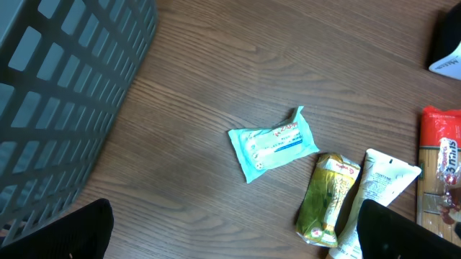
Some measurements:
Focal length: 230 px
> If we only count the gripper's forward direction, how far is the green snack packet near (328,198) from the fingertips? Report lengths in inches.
7.6 inches
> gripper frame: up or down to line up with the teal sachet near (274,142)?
down
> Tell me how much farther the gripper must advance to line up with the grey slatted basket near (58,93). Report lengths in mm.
106 millimetres
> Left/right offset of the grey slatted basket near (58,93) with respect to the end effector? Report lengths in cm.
left by 13.7 centimetres
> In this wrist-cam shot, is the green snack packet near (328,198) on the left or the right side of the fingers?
right
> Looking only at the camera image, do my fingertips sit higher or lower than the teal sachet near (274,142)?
lower
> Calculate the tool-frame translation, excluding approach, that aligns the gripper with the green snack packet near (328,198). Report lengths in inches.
right by 5.6 inches, down by 6.6 inches
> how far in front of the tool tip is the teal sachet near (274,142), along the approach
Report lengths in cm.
23.4 centimetres
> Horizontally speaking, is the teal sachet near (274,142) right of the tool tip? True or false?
true
